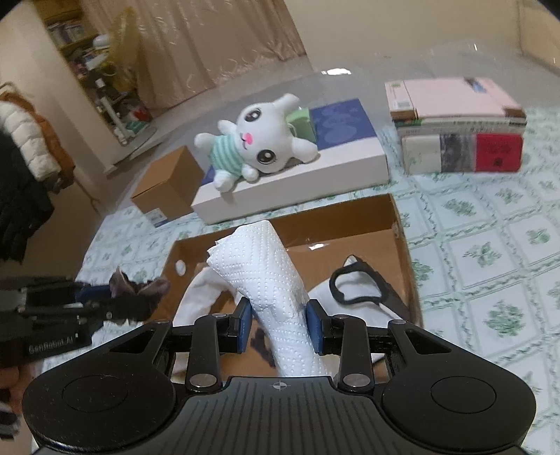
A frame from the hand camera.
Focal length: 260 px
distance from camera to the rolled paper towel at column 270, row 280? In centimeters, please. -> 13.5 cm
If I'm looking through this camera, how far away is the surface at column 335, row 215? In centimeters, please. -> 32.9 cm
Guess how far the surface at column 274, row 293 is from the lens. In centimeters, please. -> 13.1 cm
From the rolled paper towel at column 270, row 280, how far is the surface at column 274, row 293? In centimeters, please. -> 0.8 cm
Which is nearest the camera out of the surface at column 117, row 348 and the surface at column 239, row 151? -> The surface at column 117, row 348
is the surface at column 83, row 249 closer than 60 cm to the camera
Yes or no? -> No
